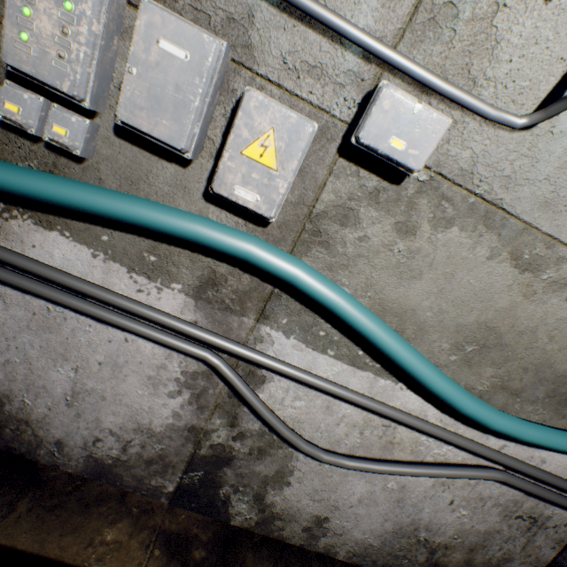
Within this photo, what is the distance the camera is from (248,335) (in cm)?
144

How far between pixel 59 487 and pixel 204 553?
0.86 metres

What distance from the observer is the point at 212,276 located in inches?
53.4

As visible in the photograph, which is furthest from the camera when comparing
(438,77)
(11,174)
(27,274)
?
(27,274)

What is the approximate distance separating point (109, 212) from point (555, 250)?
194 centimetres

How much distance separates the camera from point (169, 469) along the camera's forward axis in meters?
1.64

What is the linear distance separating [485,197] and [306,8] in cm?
99

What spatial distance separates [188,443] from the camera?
160cm

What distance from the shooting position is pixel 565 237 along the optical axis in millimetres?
1260

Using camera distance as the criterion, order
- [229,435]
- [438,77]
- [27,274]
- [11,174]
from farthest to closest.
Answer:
[229,435]
[27,274]
[11,174]
[438,77]

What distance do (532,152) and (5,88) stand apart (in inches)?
78.8

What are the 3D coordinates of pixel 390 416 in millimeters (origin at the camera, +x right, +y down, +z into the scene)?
(559, 699, 1485)

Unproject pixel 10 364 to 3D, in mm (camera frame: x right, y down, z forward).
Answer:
(-1402, 416, 1454)

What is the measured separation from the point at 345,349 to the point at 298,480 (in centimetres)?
89

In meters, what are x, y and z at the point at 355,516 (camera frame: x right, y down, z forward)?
(0.45, 1.45, 1.77)

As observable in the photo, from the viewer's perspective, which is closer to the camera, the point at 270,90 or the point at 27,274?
the point at 270,90

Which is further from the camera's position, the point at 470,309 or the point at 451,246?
the point at 470,309

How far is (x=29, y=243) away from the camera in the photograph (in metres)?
1.30

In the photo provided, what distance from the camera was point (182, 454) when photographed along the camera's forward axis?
1.62 meters

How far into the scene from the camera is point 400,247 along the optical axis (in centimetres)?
131

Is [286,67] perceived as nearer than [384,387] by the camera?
Yes

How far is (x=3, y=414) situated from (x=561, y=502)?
10.3ft

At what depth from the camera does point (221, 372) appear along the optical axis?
4.55 ft
